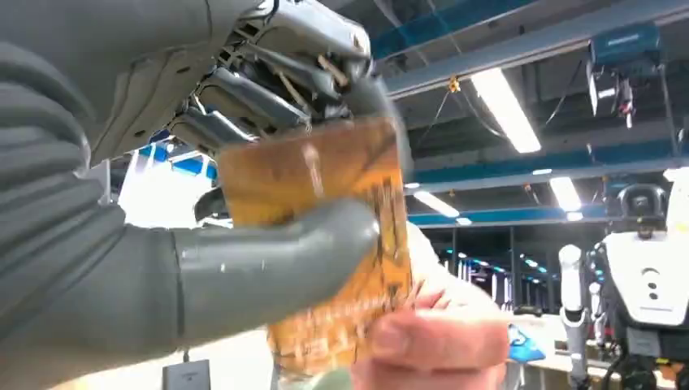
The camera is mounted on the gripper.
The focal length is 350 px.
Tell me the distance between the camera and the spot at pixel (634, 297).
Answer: 1.64 metres
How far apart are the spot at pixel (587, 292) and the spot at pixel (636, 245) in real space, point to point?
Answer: 0.34 metres
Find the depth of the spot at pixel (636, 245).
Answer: 1.72 metres
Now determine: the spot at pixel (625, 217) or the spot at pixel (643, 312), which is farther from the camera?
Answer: The spot at pixel (625, 217)
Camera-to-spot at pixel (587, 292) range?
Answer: 1.85 metres
